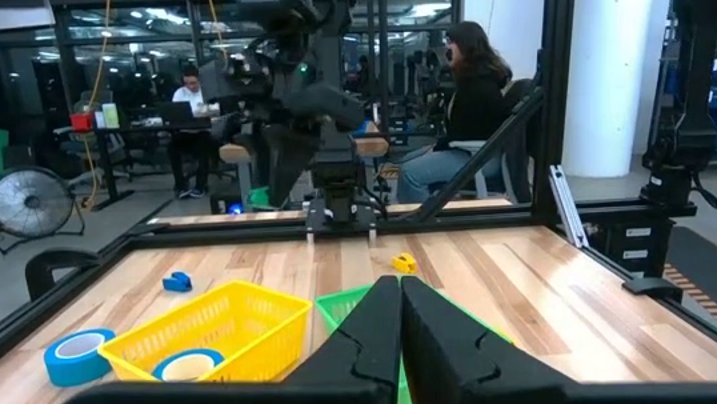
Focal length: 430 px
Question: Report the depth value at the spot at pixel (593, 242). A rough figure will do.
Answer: 31 inches

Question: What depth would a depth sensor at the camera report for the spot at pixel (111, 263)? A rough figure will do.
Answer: 26 inches

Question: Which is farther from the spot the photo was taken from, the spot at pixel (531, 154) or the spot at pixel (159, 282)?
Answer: the spot at pixel (531, 154)

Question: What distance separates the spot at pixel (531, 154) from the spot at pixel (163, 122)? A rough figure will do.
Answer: 132 inches

